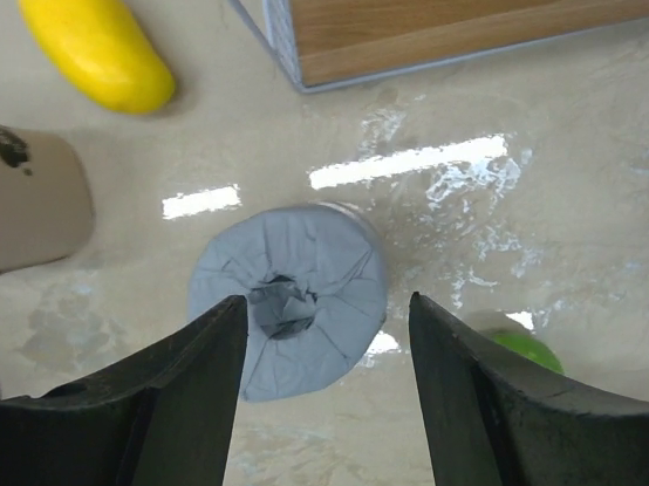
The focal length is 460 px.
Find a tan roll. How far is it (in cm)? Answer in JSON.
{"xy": [5, 212], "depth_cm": 27.4}
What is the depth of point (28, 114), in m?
0.368
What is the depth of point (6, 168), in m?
0.283
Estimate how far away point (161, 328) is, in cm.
37.3
